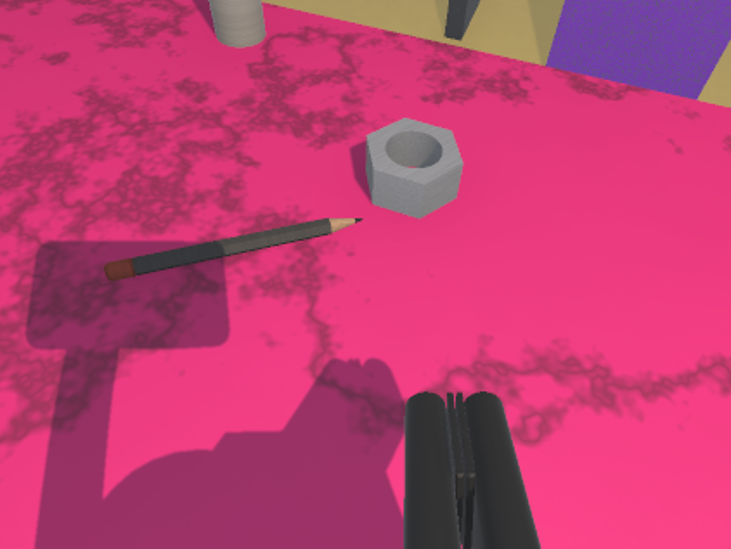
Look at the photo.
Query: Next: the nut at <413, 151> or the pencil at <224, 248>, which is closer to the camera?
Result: The pencil
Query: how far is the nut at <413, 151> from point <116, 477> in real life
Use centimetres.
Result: 17.4 cm
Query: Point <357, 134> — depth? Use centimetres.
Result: 27.7 cm
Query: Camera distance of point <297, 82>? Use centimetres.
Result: 30.3 cm
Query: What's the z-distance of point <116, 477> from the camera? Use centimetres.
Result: 17.2 cm
